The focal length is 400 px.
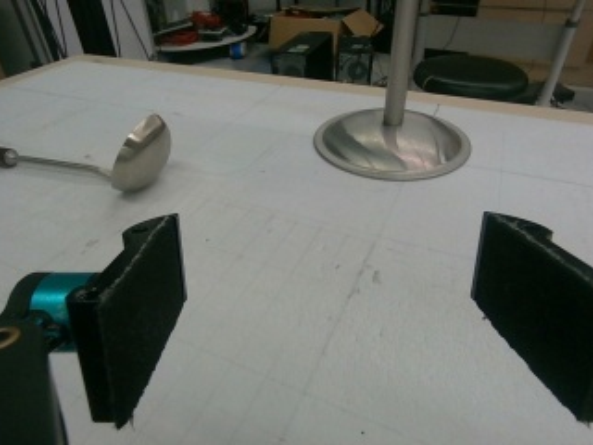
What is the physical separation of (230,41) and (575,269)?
2.970 meters

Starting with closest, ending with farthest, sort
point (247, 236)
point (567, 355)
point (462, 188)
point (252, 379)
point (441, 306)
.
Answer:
1. point (567, 355)
2. point (252, 379)
3. point (441, 306)
4. point (247, 236)
5. point (462, 188)

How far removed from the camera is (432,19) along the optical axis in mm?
1670

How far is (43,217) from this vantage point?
1.010ft

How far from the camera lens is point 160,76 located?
0.578m

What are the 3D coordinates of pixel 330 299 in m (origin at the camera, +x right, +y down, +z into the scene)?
(0.020, 0.045, 0.235)

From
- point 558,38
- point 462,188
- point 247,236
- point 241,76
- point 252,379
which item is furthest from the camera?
point 558,38

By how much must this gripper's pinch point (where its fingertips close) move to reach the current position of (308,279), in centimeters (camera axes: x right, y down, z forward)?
(0.1, 2.6, 13.6)

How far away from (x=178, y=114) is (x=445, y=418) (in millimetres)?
411

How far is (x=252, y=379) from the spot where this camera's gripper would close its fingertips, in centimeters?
11.1

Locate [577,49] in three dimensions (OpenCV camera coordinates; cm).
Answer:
(150.7, -93.2, 218.4)

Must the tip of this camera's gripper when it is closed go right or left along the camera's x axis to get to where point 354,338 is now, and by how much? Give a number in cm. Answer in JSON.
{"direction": "right", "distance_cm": 2.5}

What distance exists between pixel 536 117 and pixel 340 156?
0.230 metres

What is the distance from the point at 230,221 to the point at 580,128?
35.7cm

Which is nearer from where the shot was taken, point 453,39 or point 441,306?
point 441,306

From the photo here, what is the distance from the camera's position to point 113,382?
0.066m

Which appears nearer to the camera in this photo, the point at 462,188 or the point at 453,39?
the point at 462,188

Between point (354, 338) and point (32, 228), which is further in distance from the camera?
point (32, 228)

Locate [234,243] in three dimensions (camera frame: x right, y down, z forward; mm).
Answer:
(-43, 15, 277)

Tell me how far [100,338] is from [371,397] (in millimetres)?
154

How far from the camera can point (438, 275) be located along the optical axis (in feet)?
0.814

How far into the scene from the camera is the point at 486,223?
0.098m

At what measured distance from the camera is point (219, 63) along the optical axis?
8.774 ft

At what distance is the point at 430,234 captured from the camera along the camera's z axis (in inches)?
10.94

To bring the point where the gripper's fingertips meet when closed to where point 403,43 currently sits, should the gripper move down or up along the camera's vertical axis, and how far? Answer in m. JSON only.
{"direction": "up", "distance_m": 0.155}

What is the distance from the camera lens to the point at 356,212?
0.301m
